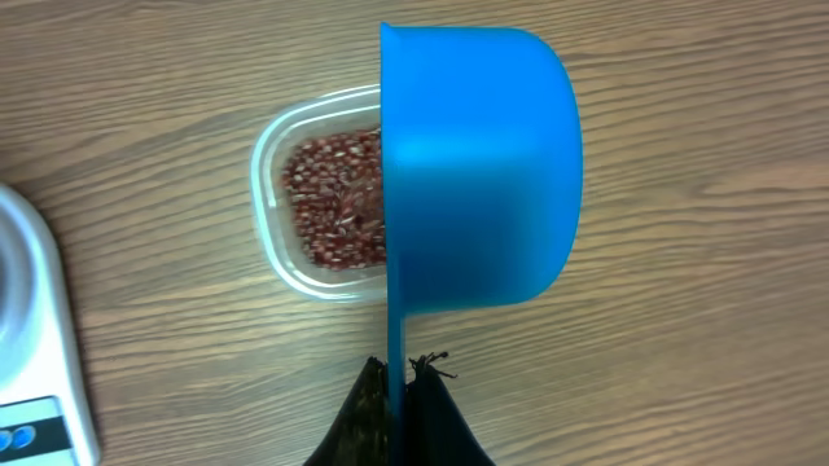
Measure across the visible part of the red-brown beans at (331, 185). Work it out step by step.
Physical span ~ 8.3 cm
Endpoints: (329, 135), (335, 270)
Apparent span = sqrt((335 - 329)**2 + (270 - 135)**2) = 135 px
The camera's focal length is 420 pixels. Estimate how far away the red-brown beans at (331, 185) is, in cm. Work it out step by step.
Distance = focal length * physical span / apparent span = 420 * 8.3 / 135 = 25.8 cm
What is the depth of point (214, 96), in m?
0.30
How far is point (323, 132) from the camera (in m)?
0.25
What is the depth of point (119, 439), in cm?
29.4
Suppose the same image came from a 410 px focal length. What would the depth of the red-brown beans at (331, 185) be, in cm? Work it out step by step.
Distance = focal length * physical span / apparent span = 410 * 8.3 / 135 = 25.2 cm
